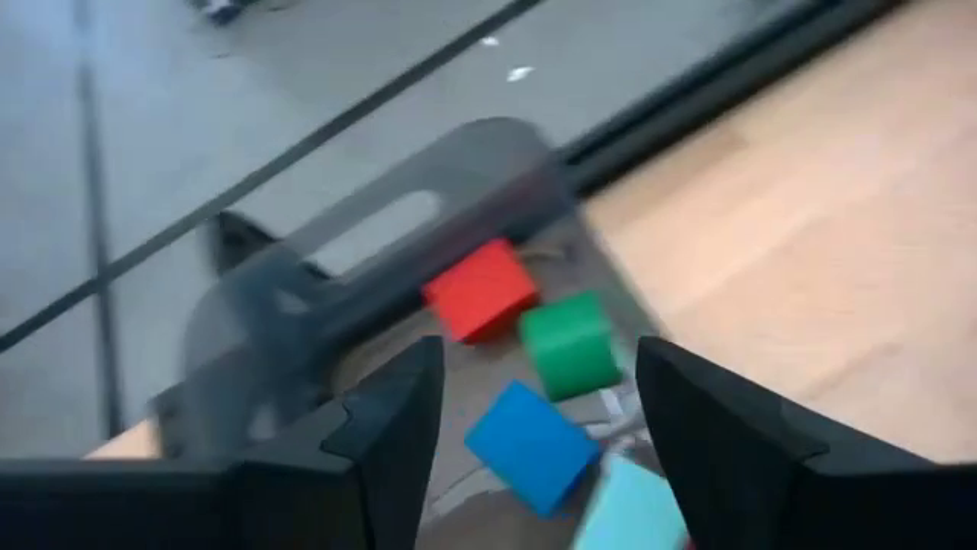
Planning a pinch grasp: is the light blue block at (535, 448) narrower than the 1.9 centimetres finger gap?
No.
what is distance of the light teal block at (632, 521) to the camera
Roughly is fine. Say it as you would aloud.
Fifteen centimetres.
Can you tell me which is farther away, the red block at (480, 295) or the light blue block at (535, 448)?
The red block.
